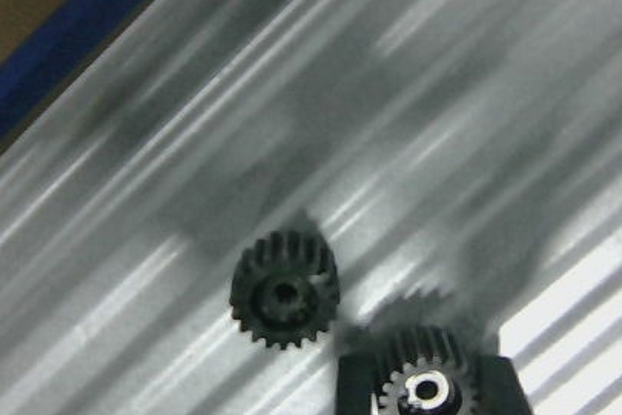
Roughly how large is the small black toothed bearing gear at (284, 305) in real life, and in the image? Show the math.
Actual size ≈ 2.2 cm
Endpoints: (284, 232), (284, 348)
Size in pixels = 348 − 232 = 116 px
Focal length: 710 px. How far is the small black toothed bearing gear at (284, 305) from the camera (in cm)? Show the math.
Depth = focal length × actual size ÷ size in pixels = 710 × 2.2 ÷ 116 = 13.5 cm
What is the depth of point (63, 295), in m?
0.148
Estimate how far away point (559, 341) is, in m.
0.156
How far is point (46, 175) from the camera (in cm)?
14.1
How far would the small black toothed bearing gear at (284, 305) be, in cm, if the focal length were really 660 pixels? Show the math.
Depth = focal length × actual size ÷ size in pixels = 660 × 2.2 ÷ 116 = 12.5 cm
